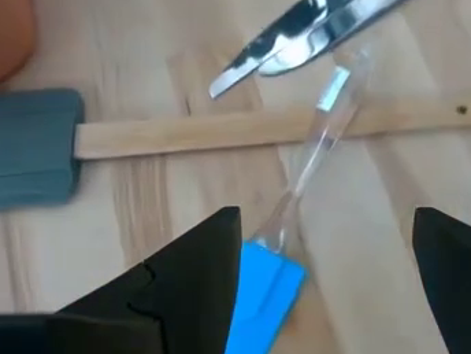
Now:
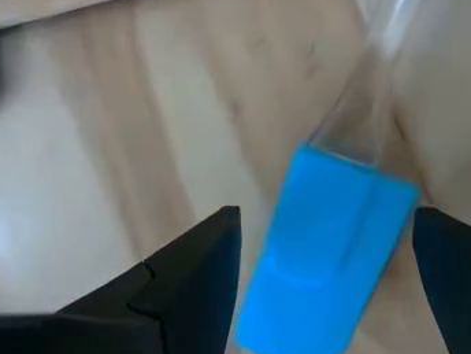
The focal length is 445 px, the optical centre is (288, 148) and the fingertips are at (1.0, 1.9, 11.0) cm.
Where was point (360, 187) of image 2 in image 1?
[276, 262]
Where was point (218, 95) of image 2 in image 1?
[204, 210]
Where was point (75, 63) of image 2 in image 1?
[125, 184]
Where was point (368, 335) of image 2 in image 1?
out of view
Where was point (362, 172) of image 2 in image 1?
[278, 257]
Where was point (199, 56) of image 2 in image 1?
[197, 189]
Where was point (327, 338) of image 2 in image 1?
out of view
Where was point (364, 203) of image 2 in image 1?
[277, 272]
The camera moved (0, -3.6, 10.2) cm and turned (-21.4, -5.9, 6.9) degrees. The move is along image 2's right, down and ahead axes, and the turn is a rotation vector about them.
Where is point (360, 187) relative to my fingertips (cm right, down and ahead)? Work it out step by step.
In image 1: (276, 262)
Lens distortion: small
Corrected for the turn = (276, 262) rotated by (21.4, 5.9, -6.9) degrees = (326, 91)
Disparity in y = 91 - 187 = -96 px
Pixels from centre = 91 - 148 = -57 px
Depth = (focal length * move down - pixels from centre * move ahead) / disparity = (445 * (-3.6) - (-57) * 10.2) / (-96) = (-1602 - (-581.4)) / (-96) = -1020.6 / (-96) = 10.6 cm
Right of the camera = (x - centre x) * depth / focal length = (360 - 288) * 10.6 / 445 = 1.7 cm
Down from the camera = (y - centre y) * depth / focal length = (187 - 148) * 10.6 / 445 = 0.9 cm
From the fingertips = (right, down, depth) - fingertips = (1.7, 0.9, 10.6) - (1.0, 1.9, 11.0) = (0.7, -1.0, -0.4) cm
Between the fingers? maybe
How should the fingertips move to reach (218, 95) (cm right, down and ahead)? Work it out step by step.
In image 1: (204, 210)
Lens distortion: small
Corrected for the turn = (204, 210) rotated by (21.4, 5.9, -6.9) degrees = (248, 49)
Disparity in y = 49 - 95 = -46 px
Pixels from centre = 49 - 148 = -99 px
Depth = (focal length * move down - pixels from centre * move ahead) / disparity = (445 * (-3.6) - (-99) * 10.2) / (-46) = (-1602 - (-1009.8)) / (-46) = -592.2 / (-46) = 12.9 cm
Right of the camera = (x - centre x) * depth / focal length = (218 - 288) * 12.9 / 445 = -2.0 cm
Down from the camera = (y - centre y) * depth / focal length = (95 - 148) * 12.9 / 445 = -1.5 cm
From the fingertips = (right, down, depth) - fingertips = (-2.0, -1.5, 12.9) - (1.0, 1.9, 11.0) = (-3.0, -3.4, 1.9) cm
Between the fingers? no
